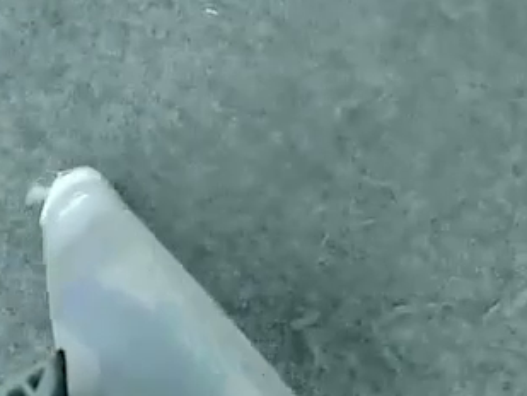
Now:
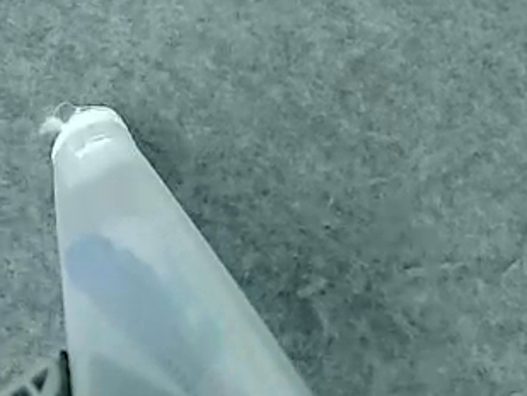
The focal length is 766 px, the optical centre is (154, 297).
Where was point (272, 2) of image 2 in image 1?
[278, 53]
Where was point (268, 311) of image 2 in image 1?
[263, 341]
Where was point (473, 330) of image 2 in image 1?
[456, 367]
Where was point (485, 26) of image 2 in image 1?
[474, 85]
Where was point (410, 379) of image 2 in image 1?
out of view
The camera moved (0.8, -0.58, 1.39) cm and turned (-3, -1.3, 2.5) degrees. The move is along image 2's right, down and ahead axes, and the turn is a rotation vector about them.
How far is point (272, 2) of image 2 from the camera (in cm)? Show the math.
Same point in image 1: (278, 53)
Lens distortion: small
Corrected for the turn = (278, 53) rotated by (3, 1.3, -2.5) degrees = (286, 1)
Disparity in x = 286 - 272 = 14 px
Pixels from centre = 286 - 154 = 132 px
Depth = (focal length × move right - pixels from centre × move ahead) / disparity = (766 × 0.8 - 132 × 1.39) / 14 = (612.8 - 183.48) / 14 = 429.32 / 14 = 30.7 cm
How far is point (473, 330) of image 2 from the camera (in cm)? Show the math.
Same point in image 1: (456, 367)
Lens distortion: small
Corrected for the turn = (456, 367) rotated by (3, 1.3, -2.5) degrees = (477, 314)
Disparity in y = 314 - 330 = -16 px
Pixels from centre = 314 - 297 = 17 px
Depth = (focal length × move down - pixels from centre × move ahead) / disparity = (766 × (-0.58) - 17 × 1.39) / (-16) = (-444.28 - 23.63) / (-16) = -467.91 / (-16) = 29.2 cm
